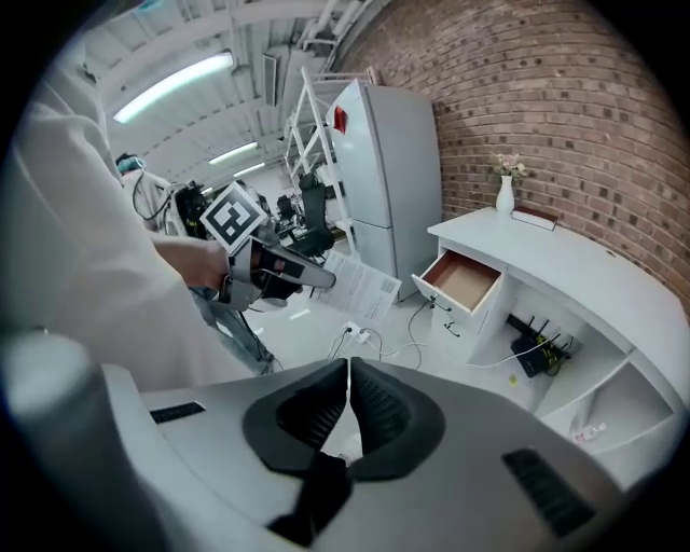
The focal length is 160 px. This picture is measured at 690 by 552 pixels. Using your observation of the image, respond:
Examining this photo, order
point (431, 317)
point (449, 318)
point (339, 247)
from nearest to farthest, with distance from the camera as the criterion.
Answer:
point (449, 318), point (431, 317), point (339, 247)

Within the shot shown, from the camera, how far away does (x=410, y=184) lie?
0.950 metres

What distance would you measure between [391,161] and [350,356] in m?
1.320

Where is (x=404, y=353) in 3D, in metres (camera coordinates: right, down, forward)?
(0.403, 0.534, 1.030)

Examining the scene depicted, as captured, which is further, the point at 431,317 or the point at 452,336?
the point at 431,317

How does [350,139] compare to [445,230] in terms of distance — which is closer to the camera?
[445,230]

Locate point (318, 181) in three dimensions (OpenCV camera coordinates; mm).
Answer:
(-303, -1019, 1593)

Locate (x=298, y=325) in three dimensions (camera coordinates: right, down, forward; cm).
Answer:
(-46.7, 47.1, 149.0)

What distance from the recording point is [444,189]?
3.648 feet

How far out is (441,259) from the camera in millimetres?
753

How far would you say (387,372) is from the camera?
7.8 centimetres

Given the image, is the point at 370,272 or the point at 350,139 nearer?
the point at 370,272

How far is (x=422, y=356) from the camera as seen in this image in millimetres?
973

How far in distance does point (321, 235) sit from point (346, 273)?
1.553 meters

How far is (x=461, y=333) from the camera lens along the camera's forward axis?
0.789 metres

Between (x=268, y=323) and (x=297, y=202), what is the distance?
4075 millimetres

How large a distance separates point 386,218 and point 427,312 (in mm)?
842

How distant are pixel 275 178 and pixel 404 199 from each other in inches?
199.27

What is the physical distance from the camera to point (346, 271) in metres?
0.252

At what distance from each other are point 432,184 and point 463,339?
1066 mm

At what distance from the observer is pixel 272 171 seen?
434.0 centimetres

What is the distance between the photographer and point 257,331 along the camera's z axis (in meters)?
1.529

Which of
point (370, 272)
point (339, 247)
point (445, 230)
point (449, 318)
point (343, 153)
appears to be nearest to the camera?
point (370, 272)
